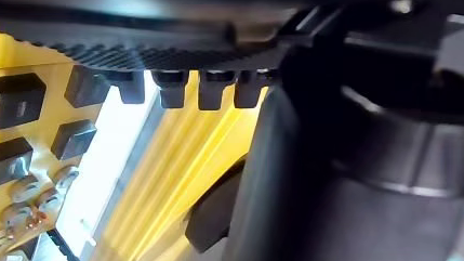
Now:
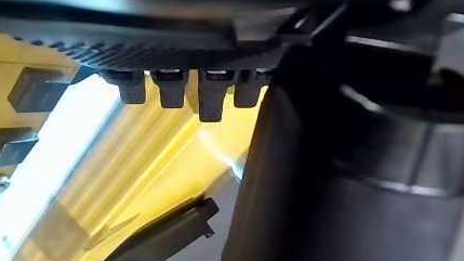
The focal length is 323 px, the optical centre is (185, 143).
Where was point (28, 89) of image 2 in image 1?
[81, 85]
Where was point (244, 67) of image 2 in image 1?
on the gripper
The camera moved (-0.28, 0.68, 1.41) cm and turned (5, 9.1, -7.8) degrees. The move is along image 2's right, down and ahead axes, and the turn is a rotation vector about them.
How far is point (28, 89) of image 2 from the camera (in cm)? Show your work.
Same point in image 1: (81, 85)
Lens distortion: small
With the camera's turn undone = (81, 85) rotated by (-5, -9.1, 7.8) degrees = (31, 93)
Parallax in y = 93 - 89 = 4 px, too small to triangulate
Depth ≈ 79.0 cm
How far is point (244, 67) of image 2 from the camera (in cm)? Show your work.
Same point in image 1: it moves with the camera, so can't triangulate
Depth ≈ 7.8 cm
